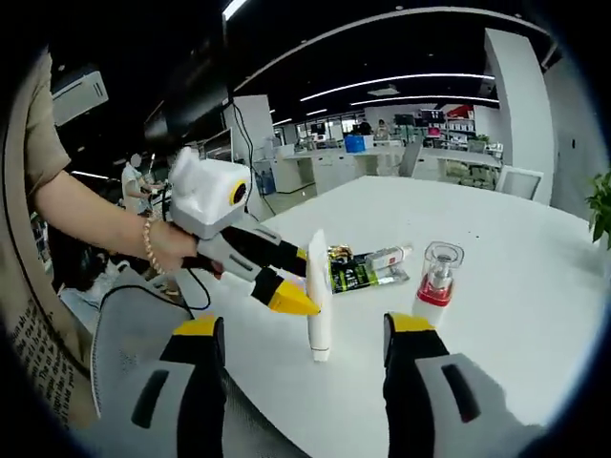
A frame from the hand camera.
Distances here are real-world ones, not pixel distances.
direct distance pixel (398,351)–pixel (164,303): 39.5 centimeters
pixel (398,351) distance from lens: 6.9 centimeters
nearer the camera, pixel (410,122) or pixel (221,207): pixel (221,207)
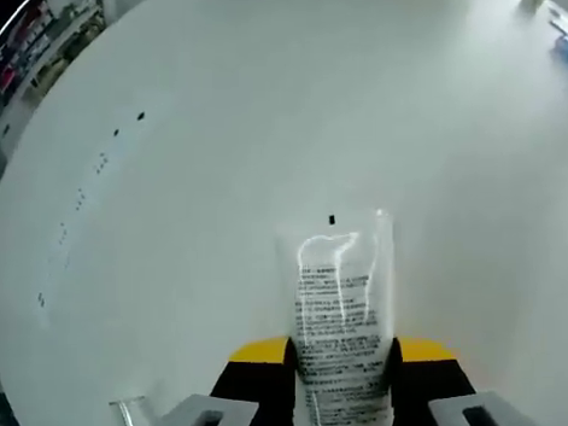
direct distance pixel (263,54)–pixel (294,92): 6.8 centimeters
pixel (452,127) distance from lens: 15.3 centimeters
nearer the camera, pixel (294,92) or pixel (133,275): pixel (133,275)
